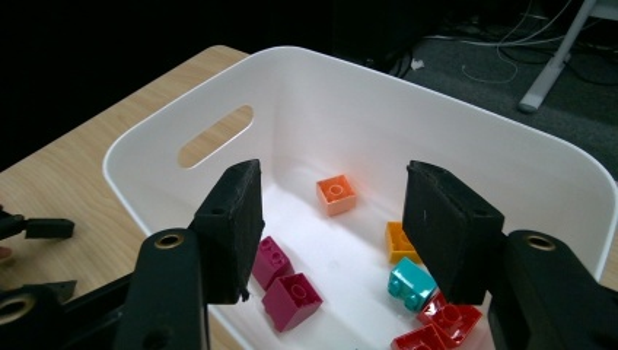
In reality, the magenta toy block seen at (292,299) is 4.2 centimetres wide.
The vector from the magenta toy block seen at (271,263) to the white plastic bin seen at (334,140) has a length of 13.0 centimetres.
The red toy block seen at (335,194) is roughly 3.4 centimetres across.
